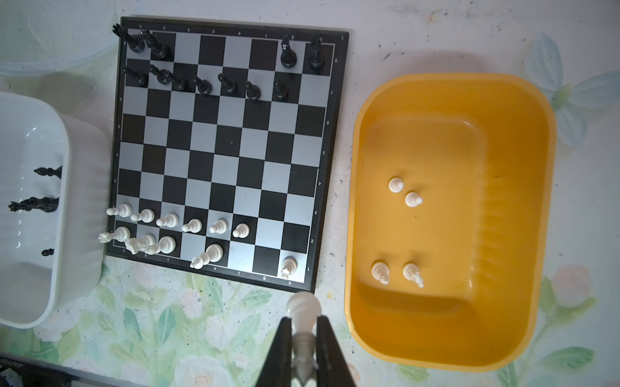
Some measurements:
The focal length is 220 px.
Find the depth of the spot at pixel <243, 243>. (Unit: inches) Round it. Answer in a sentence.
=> From where the picture was taken, the spot at pixel <243, 243> is about 10 in away.
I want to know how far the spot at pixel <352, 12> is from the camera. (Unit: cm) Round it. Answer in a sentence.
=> The distance between the lens and the spot at pixel <352, 12> is 25 cm.
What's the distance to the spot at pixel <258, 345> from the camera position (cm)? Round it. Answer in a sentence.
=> Looking through the camera, the spot at pixel <258, 345> is about 29 cm away.
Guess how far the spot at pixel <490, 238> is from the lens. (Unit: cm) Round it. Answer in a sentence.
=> Along the camera's viewing axis, the spot at pixel <490, 238> is 23 cm out.
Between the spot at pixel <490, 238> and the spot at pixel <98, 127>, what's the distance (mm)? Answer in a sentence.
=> As the crow flies, the spot at pixel <490, 238> to the spot at pixel <98, 127> is 503 mm.
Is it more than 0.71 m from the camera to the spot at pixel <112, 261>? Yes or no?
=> no
